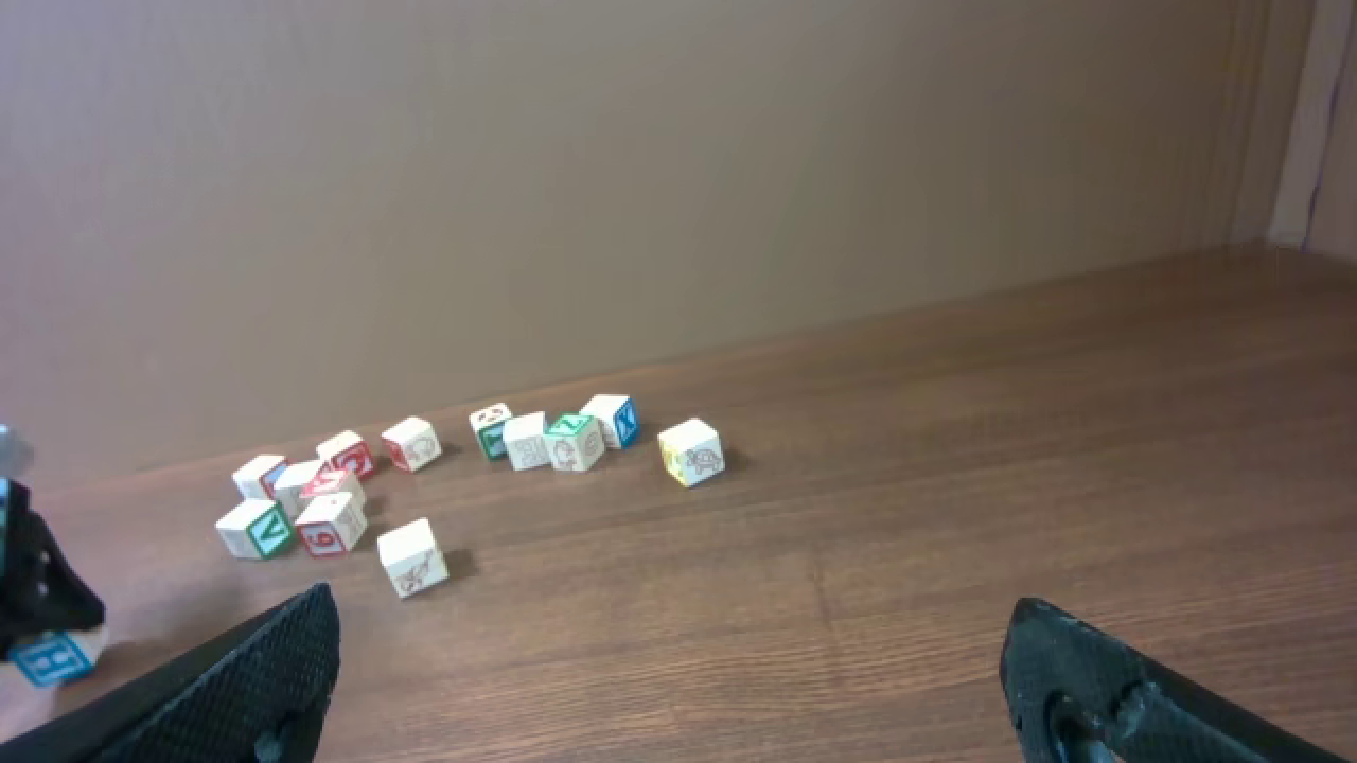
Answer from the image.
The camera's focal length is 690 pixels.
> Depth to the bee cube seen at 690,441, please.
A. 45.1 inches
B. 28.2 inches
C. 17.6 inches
C.
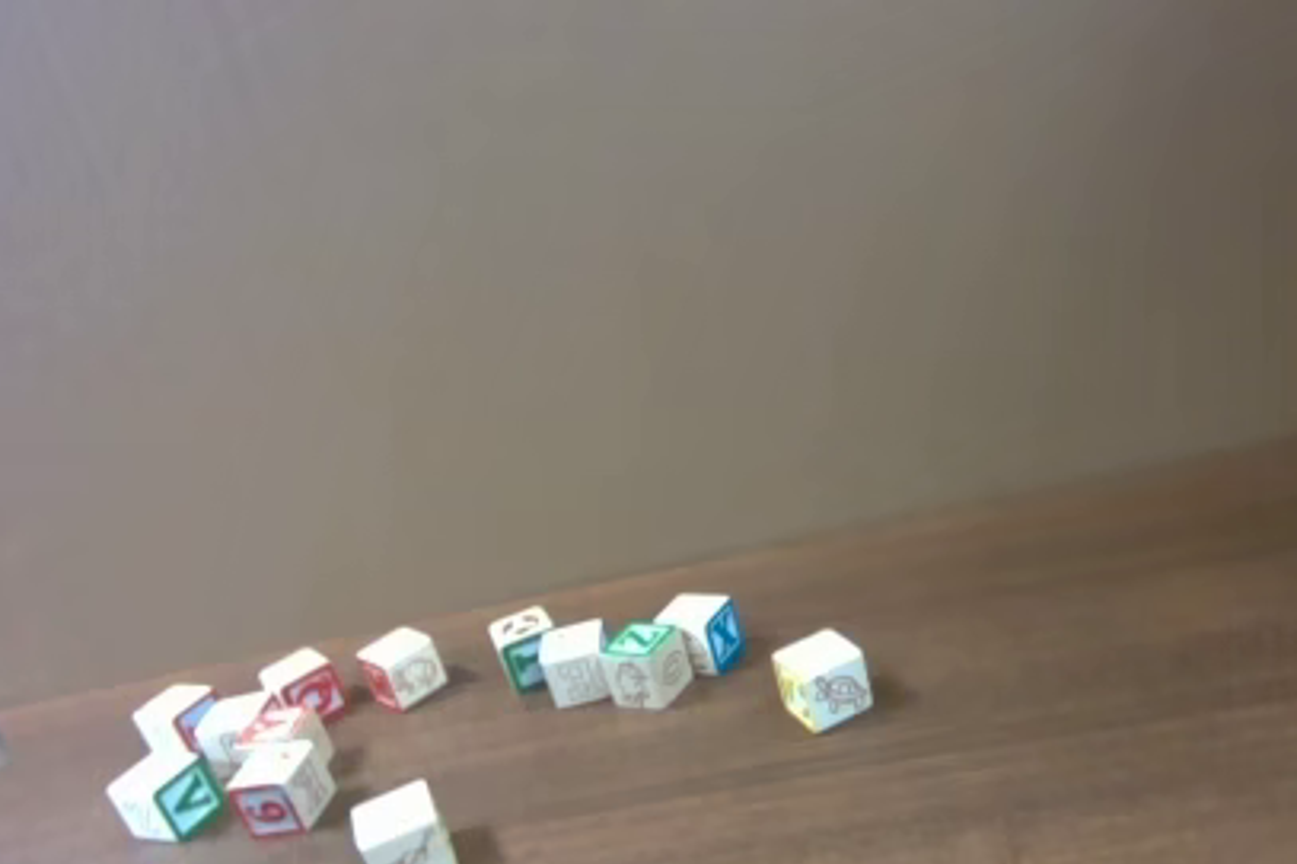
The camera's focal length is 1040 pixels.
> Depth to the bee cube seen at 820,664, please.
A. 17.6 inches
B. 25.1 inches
A.
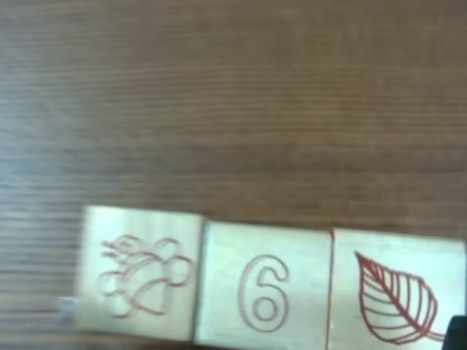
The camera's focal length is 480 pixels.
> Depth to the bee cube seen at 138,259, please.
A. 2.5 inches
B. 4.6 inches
B.
